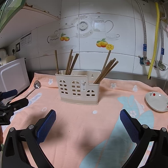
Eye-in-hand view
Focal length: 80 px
The spot at x=61, y=36 is how far from the camera? Use metres. A rough figure will do. Just the number.
0.42

Estimate how far the spot at x=113, y=89 lies from the spot at x=92, y=23 in the physical scene. Use metres. A rough figure will do. Just the number.
0.41

What's the 3D distance the spot at x=72, y=123 to the spot at x=76, y=67? Use metres. A rough figure will do. Just the number.
0.34

